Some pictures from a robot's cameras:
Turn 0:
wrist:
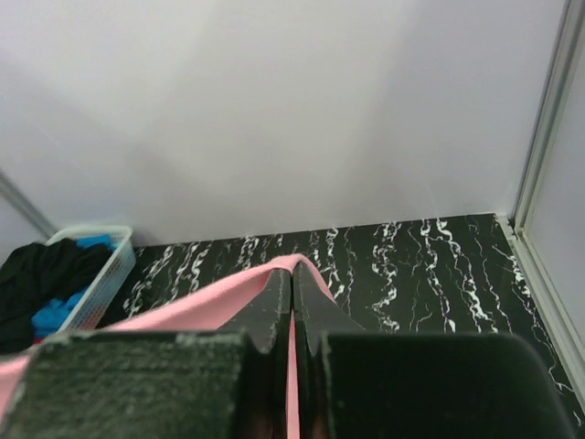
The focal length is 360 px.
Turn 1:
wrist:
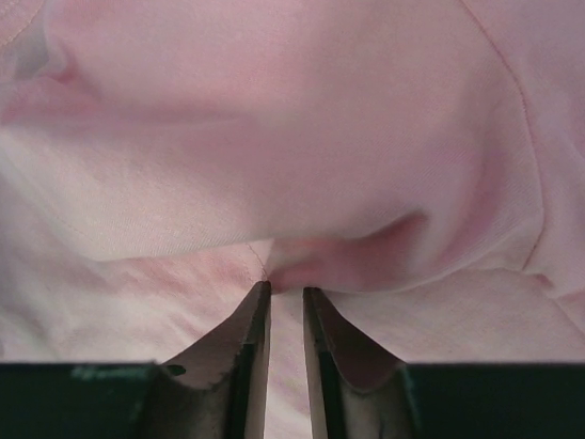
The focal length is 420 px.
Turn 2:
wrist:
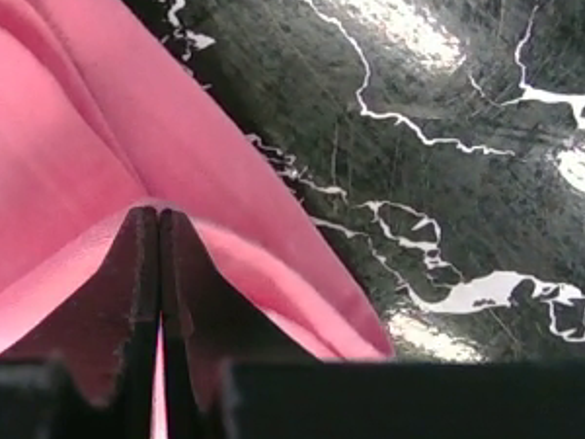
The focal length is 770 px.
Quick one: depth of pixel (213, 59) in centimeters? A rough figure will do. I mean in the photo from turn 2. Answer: 18
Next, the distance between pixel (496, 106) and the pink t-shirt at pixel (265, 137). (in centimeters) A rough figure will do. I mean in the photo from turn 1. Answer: 6
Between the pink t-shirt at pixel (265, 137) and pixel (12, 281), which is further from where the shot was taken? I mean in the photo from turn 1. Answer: pixel (12, 281)
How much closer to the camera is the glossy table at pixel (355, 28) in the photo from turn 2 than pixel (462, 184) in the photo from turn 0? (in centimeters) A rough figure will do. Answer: 59
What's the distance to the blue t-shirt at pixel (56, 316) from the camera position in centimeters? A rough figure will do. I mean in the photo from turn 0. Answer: 75
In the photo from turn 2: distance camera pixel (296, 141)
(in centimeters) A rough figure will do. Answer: 20
